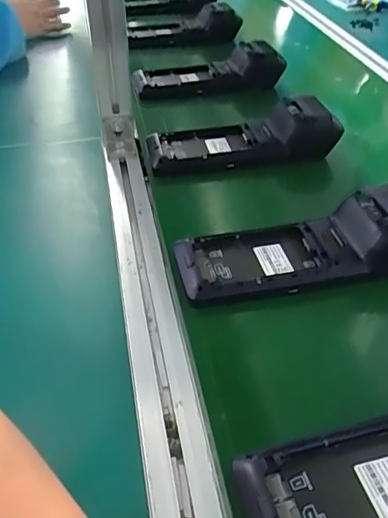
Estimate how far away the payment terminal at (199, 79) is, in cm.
71.4
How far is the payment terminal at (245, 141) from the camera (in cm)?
58.3
